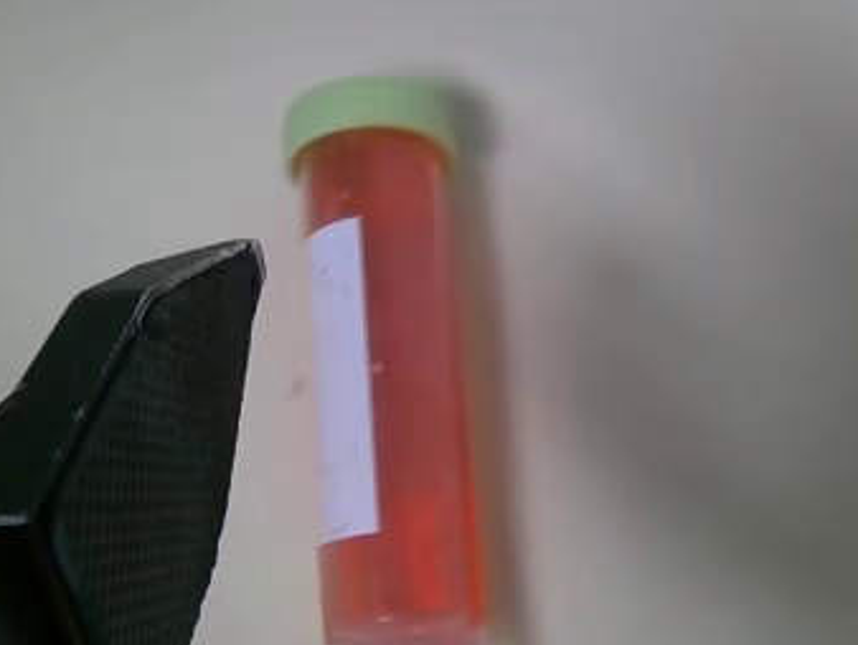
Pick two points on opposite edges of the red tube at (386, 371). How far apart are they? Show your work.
True span ≈ 2.8 cm
Endpoints: (314, 377), (466, 365)
Apparent span = √((466 - 314)² + (377 - 365)²) = 152 px
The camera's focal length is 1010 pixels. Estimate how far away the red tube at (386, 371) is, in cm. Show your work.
Distance = focal length · true span / apparent span = 1010 · 2.8 / 152 = 18.6 cm
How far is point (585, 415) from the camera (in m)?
0.188
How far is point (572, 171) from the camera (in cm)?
20.9
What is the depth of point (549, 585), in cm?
17.7
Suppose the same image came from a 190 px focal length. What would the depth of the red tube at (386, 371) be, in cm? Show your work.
Distance = focal length · true span / apparent span = 190 · 2.8 / 152 = 3.5 cm
